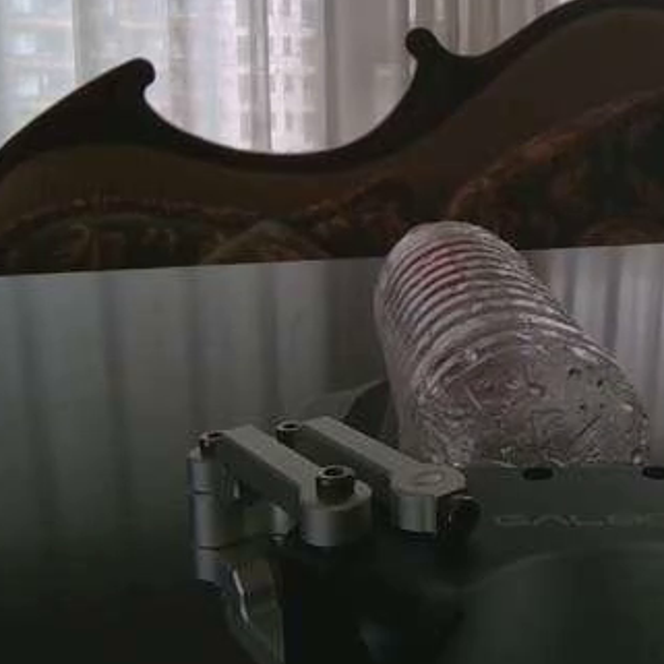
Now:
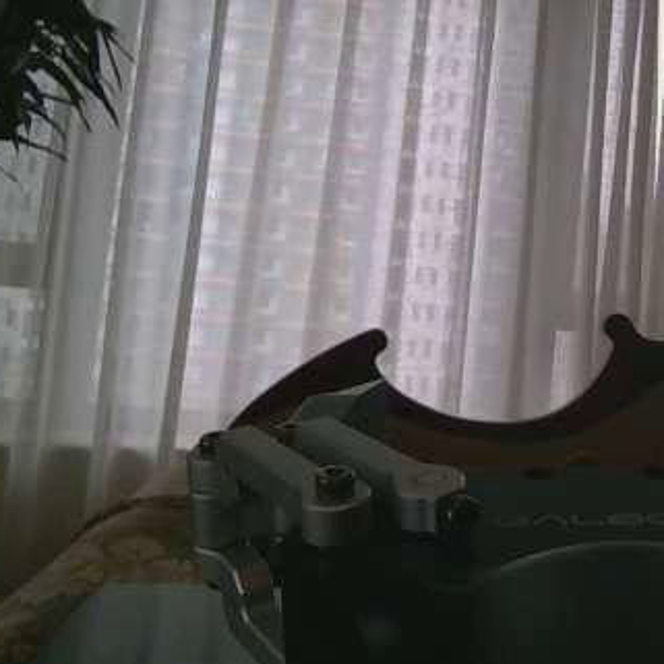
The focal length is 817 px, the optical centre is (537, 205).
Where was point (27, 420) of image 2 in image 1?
out of view
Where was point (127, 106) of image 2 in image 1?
out of view
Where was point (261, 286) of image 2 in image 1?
[14, 29]
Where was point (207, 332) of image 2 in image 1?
out of view
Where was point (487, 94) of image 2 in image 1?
out of view
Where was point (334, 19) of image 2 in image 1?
out of view
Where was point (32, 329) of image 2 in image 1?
out of view
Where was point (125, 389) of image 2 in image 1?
out of view
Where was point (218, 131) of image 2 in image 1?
out of view
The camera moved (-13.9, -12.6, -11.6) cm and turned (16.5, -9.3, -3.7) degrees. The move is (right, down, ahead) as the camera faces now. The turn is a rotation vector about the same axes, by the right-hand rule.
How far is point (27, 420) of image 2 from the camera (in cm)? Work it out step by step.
Same point in image 1: out of view, so can't triangulate
Depth by eye ≈ 219.7 cm
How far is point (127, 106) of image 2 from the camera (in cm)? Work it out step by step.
Same point in image 1: out of view, so can't triangulate
Depth by eye ≈ 229.6 cm
